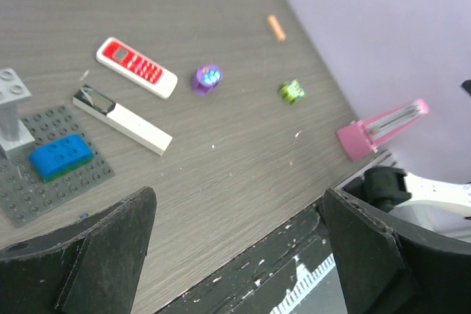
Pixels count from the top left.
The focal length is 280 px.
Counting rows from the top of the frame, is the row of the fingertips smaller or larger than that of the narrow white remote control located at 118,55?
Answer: Larger
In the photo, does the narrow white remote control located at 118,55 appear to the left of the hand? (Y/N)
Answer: Y
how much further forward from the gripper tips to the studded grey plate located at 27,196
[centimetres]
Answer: 10.4 cm
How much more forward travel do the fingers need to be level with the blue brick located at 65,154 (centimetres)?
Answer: 14.9 cm
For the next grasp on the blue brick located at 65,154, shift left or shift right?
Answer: Left
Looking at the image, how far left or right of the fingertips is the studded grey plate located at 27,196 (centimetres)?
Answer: 27.1 cm to the left
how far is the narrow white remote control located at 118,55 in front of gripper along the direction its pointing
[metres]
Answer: 0.362 m
